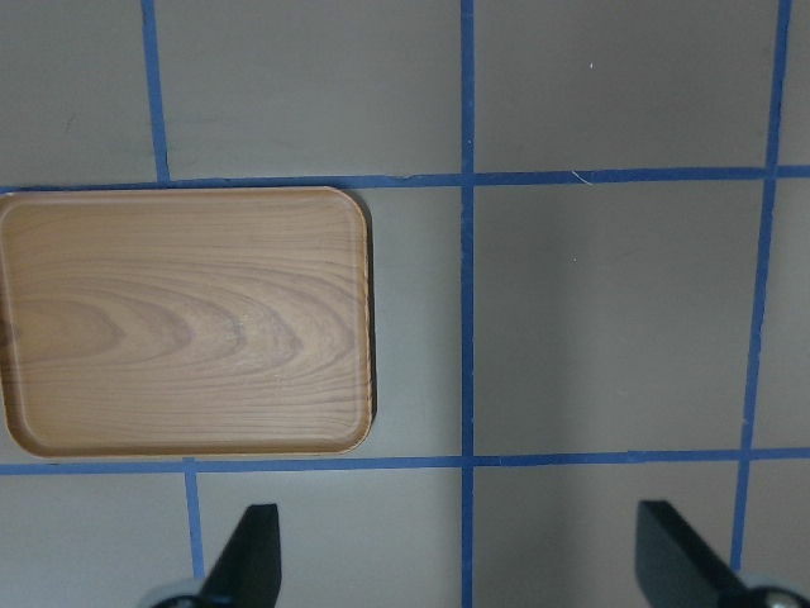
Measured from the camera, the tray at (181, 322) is 49 cm away.
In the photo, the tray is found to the left of the gripper.
